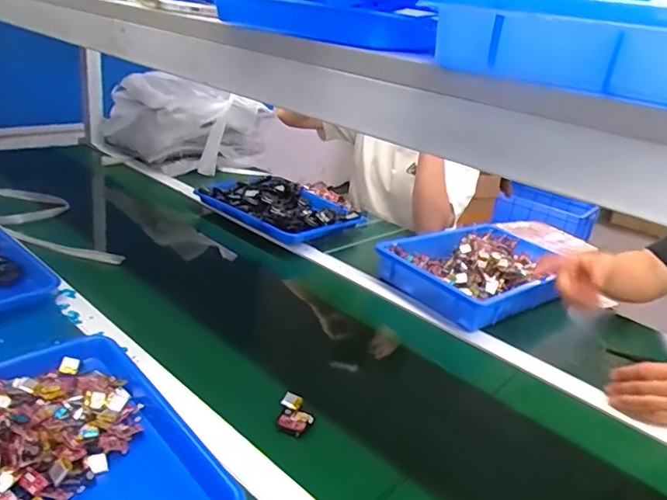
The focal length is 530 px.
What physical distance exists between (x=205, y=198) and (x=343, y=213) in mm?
309

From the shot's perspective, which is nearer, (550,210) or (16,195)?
(16,195)

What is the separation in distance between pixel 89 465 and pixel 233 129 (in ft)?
3.277

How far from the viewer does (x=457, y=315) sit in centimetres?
83.2

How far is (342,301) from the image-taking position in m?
1.382

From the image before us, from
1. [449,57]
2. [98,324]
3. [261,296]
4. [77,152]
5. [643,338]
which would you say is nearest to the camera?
[449,57]

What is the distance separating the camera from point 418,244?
101.5 centimetres

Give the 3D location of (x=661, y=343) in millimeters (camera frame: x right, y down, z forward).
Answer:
(578, 165, 932)

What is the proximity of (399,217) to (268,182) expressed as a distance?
336 mm

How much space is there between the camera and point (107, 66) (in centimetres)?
138.3

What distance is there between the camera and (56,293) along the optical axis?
769 mm

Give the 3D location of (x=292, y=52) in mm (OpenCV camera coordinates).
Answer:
(-34, -164, 439)

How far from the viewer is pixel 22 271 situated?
0.820m

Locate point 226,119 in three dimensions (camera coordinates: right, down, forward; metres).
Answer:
(-0.260, -0.318, 1.287)

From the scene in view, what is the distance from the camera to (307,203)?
1.192 meters

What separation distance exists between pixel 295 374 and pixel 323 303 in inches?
33.59

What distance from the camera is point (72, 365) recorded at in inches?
24.38

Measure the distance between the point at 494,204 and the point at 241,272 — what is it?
4.848 feet

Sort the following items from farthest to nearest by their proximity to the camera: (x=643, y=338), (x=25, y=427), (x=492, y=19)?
(x=643, y=338)
(x=25, y=427)
(x=492, y=19)

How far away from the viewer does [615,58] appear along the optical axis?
0.853ft

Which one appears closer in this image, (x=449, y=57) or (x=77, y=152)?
(x=449, y=57)

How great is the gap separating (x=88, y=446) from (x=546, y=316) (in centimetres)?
81.6
